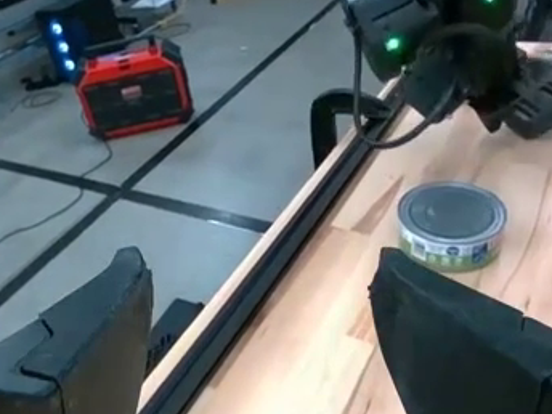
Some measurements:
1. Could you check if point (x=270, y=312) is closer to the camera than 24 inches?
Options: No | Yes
Yes
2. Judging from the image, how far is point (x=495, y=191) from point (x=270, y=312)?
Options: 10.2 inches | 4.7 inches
10.2 inches
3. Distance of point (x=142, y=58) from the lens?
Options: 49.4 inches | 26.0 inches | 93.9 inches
93.9 inches
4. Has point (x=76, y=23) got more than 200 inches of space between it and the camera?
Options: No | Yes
No
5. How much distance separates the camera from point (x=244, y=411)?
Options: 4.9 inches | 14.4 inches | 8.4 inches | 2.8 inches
14.4 inches
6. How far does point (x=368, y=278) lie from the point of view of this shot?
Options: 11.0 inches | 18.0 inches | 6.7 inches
18.0 inches
